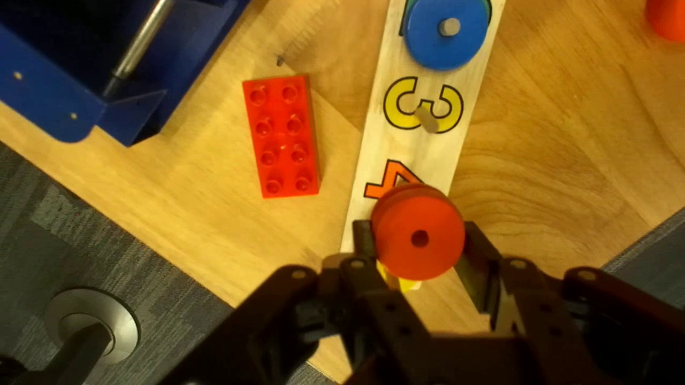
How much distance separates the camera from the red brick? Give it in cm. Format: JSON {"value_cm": 20.3}
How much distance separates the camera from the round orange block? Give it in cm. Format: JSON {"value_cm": 16.6}
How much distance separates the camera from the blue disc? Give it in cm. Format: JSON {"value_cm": 16.9}
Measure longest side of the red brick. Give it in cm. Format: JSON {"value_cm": 6.3}
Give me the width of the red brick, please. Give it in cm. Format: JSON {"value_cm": 3.3}
